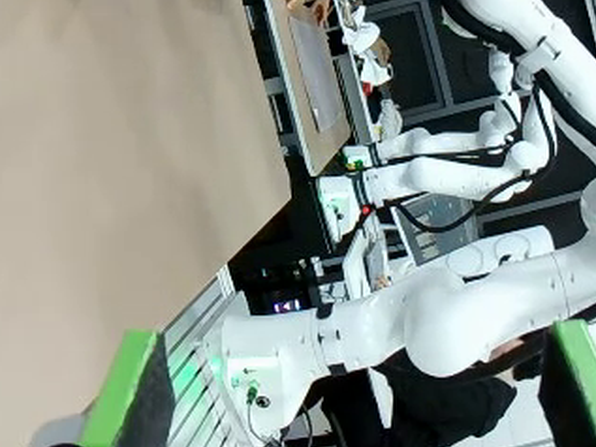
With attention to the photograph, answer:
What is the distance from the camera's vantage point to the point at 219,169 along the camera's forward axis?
85.5 cm

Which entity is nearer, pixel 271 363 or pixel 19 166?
pixel 19 166

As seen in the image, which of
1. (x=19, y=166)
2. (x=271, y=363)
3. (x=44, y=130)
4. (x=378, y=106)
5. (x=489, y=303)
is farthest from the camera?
(x=378, y=106)

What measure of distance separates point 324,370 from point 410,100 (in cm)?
409.4

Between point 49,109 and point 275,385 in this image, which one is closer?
point 49,109

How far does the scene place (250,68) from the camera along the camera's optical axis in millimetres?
1133

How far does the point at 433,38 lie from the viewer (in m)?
4.699

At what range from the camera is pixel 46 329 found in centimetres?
42.2

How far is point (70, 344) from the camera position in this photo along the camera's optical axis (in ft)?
1.462

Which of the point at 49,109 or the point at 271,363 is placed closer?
the point at 49,109

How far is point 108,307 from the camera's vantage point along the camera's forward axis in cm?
51.0

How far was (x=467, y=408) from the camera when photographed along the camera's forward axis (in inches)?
93.27

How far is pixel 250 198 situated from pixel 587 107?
18.75 inches

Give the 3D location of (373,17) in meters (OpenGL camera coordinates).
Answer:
(0.541, 1.505, -4.804)

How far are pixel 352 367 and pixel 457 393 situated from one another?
147.6 centimetres

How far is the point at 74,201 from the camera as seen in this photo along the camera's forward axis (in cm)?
49.6

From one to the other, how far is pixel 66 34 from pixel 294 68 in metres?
1.724

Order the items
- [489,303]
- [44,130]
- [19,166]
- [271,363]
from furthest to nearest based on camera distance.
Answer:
1. [271,363]
2. [489,303]
3. [44,130]
4. [19,166]

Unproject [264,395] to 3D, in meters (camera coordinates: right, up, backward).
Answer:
(-0.055, -0.267, -1.037)

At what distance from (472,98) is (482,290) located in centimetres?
408.5

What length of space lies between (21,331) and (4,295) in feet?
0.084

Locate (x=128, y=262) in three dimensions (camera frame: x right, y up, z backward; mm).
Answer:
(-142, -34, -560)

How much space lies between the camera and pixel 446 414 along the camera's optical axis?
7.797 feet
